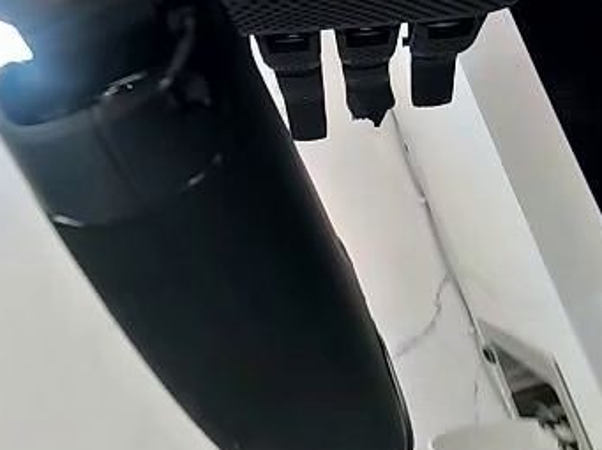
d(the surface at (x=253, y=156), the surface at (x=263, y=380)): 3.2 centimetres.
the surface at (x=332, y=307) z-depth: 7.6 centimetres.
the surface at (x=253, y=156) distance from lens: 6.3 centimetres.
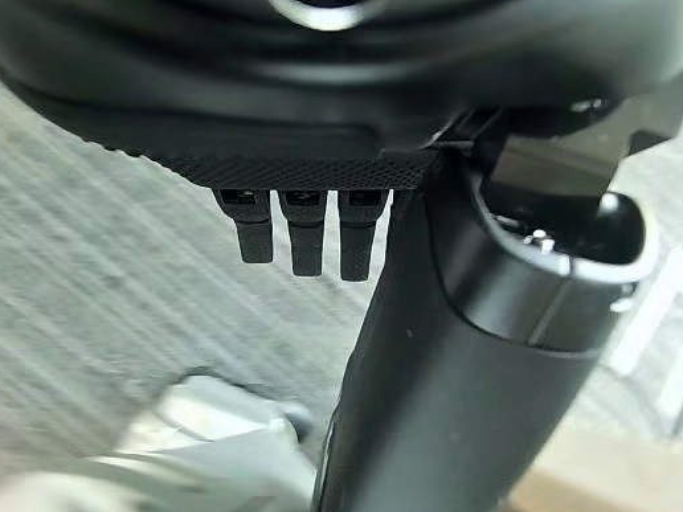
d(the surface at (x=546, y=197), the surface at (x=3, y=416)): 65.2 centimetres.
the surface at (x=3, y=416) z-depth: 48.9 centimetres.
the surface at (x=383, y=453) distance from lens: 7.3 centimetres.
